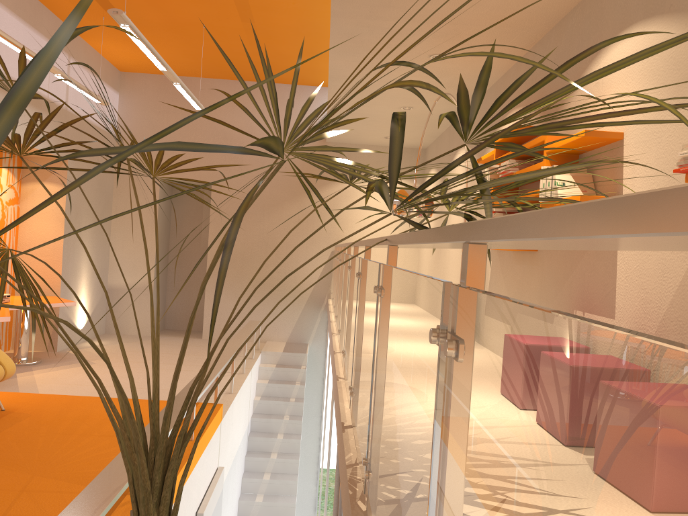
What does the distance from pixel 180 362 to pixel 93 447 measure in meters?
2.97

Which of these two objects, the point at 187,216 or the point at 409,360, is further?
the point at 187,216

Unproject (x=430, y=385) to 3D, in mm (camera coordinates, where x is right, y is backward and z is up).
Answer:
(135, -930, -200)

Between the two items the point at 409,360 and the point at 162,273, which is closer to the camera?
the point at 409,360

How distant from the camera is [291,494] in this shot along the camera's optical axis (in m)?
7.48

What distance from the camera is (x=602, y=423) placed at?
373mm

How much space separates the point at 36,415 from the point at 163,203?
5.78m

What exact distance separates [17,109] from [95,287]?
9605mm

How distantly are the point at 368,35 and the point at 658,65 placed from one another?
250cm

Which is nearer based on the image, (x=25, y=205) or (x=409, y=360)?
(x=409, y=360)

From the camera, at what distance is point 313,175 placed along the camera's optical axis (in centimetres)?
263

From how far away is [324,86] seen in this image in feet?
32.2

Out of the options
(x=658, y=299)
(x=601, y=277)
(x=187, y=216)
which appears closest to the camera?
(x=658, y=299)

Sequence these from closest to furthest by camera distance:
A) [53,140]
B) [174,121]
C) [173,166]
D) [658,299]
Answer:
[173,166] < [658,299] < [53,140] < [174,121]

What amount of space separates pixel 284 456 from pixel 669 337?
19.6ft

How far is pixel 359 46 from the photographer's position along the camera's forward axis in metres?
5.15

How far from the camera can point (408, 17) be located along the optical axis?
175 inches

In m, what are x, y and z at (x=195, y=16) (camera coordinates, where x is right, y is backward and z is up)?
(-1.78, -7.12, 2.89)

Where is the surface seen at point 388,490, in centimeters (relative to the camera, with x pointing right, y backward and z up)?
(10, -133, -52)

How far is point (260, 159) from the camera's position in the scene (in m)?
9.85

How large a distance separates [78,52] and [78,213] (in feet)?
7.20

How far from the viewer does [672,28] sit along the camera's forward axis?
286 cm

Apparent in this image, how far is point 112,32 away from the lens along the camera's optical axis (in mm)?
7877
